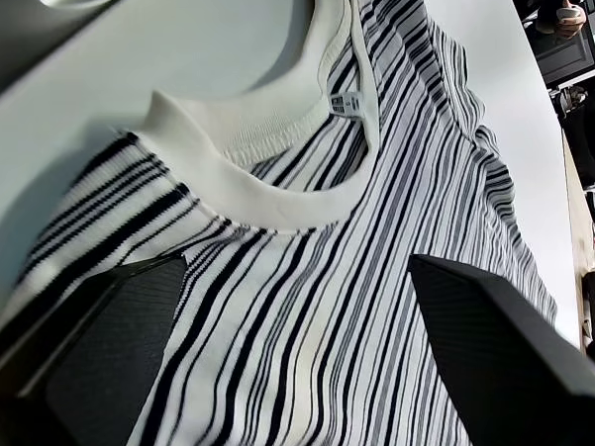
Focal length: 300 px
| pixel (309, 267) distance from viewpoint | 14 centimetres |
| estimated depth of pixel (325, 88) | 18 centimetres |
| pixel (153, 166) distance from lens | 10 centimetres |
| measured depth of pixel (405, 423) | 16 centimetres |
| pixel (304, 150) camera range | 16 centimetres |
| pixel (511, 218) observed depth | 32 centimetres |
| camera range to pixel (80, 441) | 5 centimetres |
